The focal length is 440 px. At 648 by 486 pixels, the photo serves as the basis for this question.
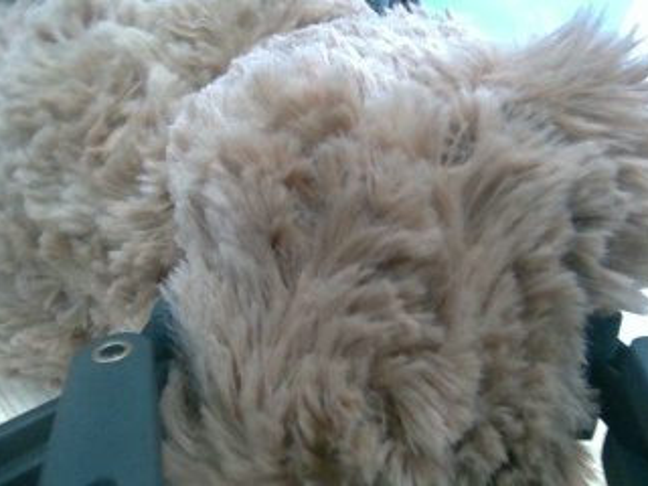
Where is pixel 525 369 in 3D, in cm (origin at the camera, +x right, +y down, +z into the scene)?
(3.1, 2.0, 6.8)

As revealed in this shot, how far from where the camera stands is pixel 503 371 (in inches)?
2.69

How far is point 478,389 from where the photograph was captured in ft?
0.224

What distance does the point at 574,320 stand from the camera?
6.9cm

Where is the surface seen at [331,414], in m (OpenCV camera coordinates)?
(0.001, 0.026, 0.067)

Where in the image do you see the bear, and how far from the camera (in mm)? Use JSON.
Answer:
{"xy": [383, 252], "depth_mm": 71}

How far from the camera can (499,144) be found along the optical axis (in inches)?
2.77

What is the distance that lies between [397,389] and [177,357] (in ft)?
0.127

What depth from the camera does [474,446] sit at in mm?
67

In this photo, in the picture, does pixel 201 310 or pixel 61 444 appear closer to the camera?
pixel 61 444

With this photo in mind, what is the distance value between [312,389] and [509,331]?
0.032 m

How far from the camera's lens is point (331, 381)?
0.222 ft

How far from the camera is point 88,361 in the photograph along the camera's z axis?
0.227ft

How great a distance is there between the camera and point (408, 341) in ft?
0.223

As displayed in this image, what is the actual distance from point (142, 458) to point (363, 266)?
40 millimetres

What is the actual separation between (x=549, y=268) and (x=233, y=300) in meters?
0.052
